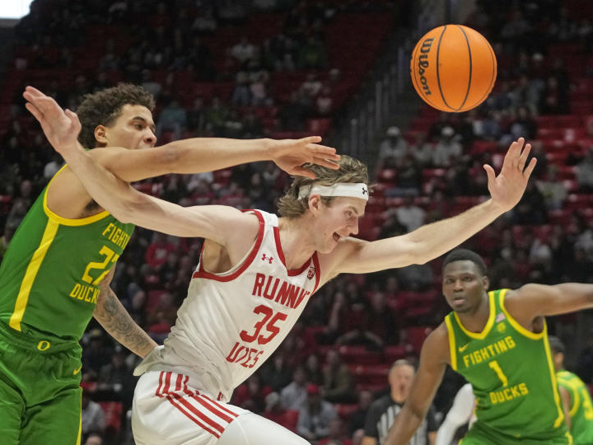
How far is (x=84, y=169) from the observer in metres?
3.95

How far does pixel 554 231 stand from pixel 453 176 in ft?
5.77

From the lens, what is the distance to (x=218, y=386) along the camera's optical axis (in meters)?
4.12

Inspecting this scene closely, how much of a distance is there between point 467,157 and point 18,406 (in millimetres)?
11312

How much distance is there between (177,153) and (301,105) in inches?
524

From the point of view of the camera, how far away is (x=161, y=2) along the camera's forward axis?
68.4 ft

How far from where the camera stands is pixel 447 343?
20.6 feet

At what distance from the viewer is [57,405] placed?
4.53 m

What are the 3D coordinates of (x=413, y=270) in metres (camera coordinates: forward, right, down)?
(13.27, 1.52, 0.63)

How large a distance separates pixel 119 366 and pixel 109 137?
781 cm

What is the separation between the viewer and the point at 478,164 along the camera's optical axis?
14.9m

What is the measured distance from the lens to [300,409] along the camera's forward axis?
11430 millimetres

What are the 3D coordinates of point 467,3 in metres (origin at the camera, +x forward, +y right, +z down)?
(19.74, 3.31, -4.23)

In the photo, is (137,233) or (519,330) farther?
(137,233)

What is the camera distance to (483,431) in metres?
6.24

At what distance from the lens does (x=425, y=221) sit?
13987 millimetres

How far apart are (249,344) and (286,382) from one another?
25.5ft

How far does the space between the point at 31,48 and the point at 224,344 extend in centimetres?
1716

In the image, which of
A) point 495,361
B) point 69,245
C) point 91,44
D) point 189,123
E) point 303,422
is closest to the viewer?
point 69,245

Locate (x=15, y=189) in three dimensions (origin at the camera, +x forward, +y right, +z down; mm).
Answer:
(15584, -4273, -494)

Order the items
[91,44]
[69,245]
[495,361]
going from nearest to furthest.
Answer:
[69,245], [495,361], [91,44]

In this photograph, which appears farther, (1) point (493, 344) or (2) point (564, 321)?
(2) point (564, 321)
